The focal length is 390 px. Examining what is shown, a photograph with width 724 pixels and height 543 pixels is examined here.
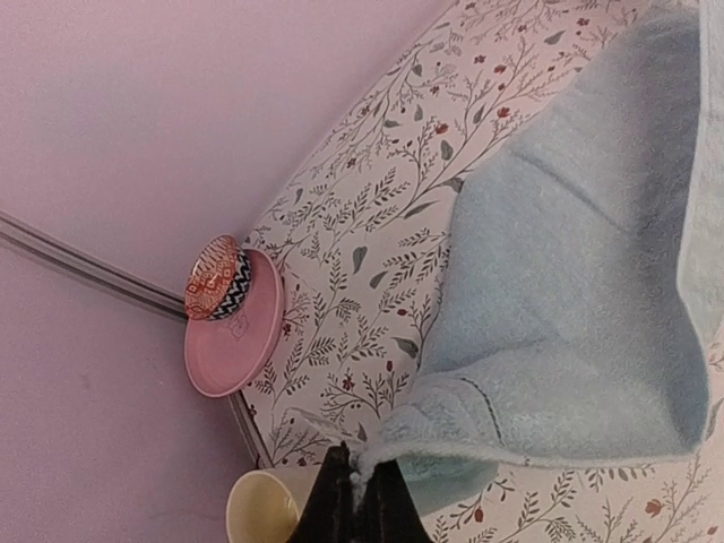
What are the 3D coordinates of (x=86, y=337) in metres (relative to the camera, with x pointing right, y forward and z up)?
(-0.335, 0.389, -0.088)

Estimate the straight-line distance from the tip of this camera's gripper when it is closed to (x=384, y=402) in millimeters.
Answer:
241

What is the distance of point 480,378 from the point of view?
0.804 feet

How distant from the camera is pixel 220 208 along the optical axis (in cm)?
54.4

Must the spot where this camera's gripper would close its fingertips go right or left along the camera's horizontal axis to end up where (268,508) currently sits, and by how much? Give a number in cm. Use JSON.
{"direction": "left", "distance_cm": 7.9}

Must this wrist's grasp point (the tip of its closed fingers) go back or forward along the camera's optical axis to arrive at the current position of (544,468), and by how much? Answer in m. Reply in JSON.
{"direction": "forward", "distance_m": 0.130}

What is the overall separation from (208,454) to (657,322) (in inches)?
18.08

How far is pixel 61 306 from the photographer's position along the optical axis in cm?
39.0

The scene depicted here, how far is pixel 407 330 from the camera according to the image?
339 millimetres

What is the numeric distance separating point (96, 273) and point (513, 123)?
567 mm

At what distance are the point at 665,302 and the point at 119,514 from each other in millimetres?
467

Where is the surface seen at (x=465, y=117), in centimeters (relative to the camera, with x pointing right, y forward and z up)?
(11.8, 39.5, 16.5)

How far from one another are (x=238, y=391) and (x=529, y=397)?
35.1cm

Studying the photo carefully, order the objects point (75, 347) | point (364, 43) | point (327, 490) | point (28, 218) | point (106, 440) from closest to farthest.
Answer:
point (327, 490), point (106, 440), point (75, 347), point (28, 218), point (364, 43)

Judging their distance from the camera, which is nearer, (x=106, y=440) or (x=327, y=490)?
(x=327, y=490)

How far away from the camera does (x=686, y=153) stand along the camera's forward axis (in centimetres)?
21.8

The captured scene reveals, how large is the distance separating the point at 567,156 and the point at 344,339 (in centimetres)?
27.1

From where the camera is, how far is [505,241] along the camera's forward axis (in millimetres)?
298

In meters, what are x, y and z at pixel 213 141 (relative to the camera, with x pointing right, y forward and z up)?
(-0.197, 0.481, 0.168)

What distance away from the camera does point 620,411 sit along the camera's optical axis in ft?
0.628

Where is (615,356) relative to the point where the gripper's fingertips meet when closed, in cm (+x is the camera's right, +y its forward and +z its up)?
(16.9, 11.7, -0.8)

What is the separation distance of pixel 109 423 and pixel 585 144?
1.768 ft

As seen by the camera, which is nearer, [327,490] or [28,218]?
[327,490]

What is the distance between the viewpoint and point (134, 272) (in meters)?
0.522

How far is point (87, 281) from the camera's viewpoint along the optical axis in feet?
1.507

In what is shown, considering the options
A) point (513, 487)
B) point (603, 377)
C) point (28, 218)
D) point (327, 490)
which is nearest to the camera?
point (327, 490)

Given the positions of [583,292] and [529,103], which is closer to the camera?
[583,292]
